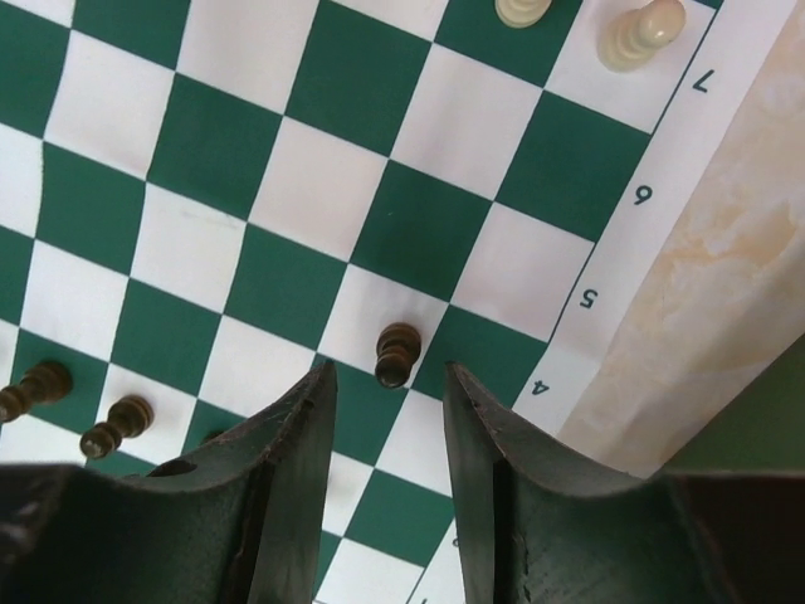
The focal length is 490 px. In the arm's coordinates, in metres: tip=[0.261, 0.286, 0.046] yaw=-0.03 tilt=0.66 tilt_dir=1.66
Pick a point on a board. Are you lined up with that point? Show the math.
Board: at (244, 185)
Where the gripper would land, going straight down: (391, 367)
Offset right in the image ≈ -0.053 m
Offset up in the image ≈ 0.055 m
Image right, in the arm's axes = (cos(yaw), sin(yaw)) = (cos(-0.03), sin(-0.03)) = (1.000, -0.030)
Image up, in the arm's axes = (-sin(yaw), cos(yaw)) = (0.030, 1.000)
Move = offset right * image right + offset up * image up = -0.053 * (1.000, -0.030) + 0.055 * (0.030, 1.000) = (-0.051, 0.057) m
Goal = tip + move = (0.261, 0.286) + (-0.051, 0.057) = (0.210, 0.343) m
Distance to move = sqrt((-0.051)^2 + 0.057^2) = 0.076 m
Lined up (within 0.02 m)? 0.076 >= 0.02, so no
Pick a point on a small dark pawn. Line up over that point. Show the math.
Small dark pawn: at (130, 415)
Where the gripper would land, going straight down: (391, 367)
Offset right in the image ≈ -0.101 m
Offset up in the image ≈ -0.030 m
Image right, in the arm's axes = (cos(yaw), sin(yaw)) = (cos(-0.03), sin(-0.03)) = (1.000, -0.030)
Image up, in the arm's axes = (-sin(yaw), cos(yaw)) = (0.030, 1.000)
Move = offset right * image right + offset up * image up = -0.101 * (1.000, -0.030) + (-0.030) * (0.030, 1.000) = (-0.102, -0.027) m
Goal = tip + move = (0.261, 0.286) + (-0.102, -0.027) = (0.159, 0.259) m
Distance to move = sqrt((-0.102)^2 + (-0.027)^2) = 0.106 m
Lined up before moving (within 0.02 m)? 0.106 >= 0.02, so no
